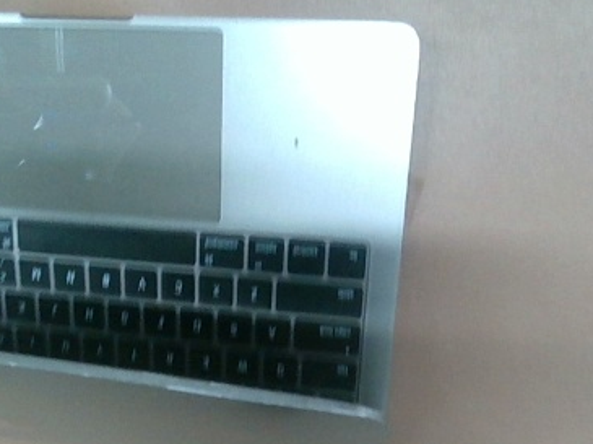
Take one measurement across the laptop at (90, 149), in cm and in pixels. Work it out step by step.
Real size ~ 16.8 cm
Opposite edges: (71, 373), (102, 20)
Size in pixels = sqrt((102 - 71)**2 + (373 - 20)**2) = 354 px
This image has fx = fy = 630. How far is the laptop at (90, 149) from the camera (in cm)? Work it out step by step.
Depth = focal length * real size / size in pixels = 630 * 16.8 / 354 = 29.9 cm
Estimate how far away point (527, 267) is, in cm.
28.0
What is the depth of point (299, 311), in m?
0.294
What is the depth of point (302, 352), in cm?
29.9
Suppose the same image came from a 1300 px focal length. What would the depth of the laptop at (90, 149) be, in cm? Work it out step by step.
Depth = focal length * real size / size in pixels = 1300 * 16.8 / 354 = 61.7 cm
